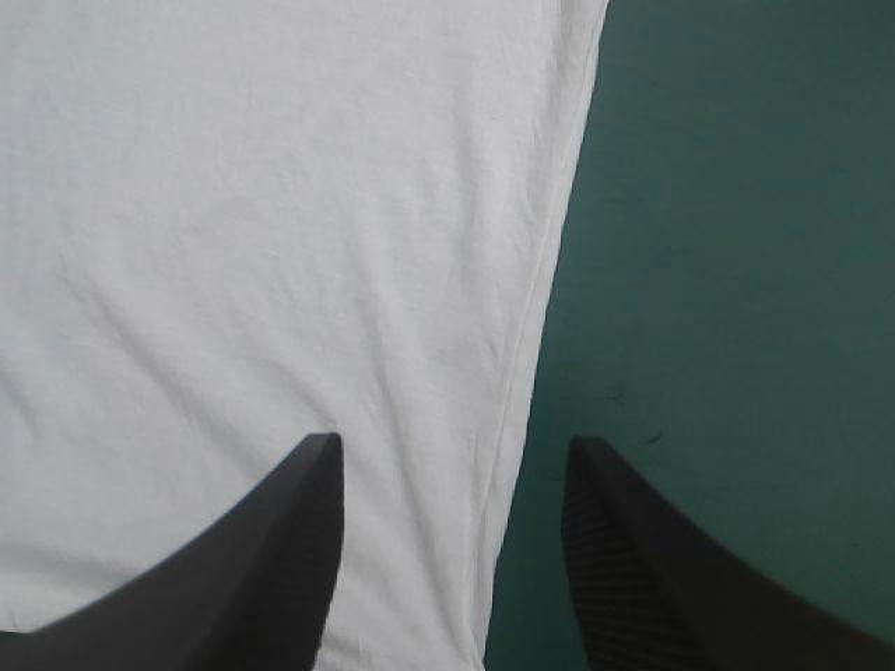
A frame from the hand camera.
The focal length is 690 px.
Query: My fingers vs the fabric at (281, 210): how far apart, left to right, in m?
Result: left 0.076
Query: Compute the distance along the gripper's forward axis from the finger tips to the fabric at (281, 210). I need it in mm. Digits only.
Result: 202
